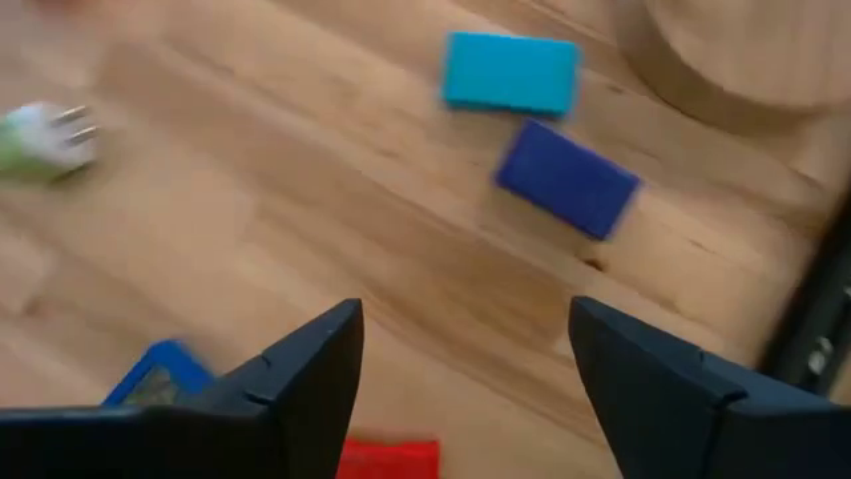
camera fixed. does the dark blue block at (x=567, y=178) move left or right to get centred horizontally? left
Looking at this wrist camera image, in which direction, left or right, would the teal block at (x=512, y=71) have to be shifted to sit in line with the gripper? left
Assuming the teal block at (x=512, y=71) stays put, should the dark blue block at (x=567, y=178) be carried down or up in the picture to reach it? up
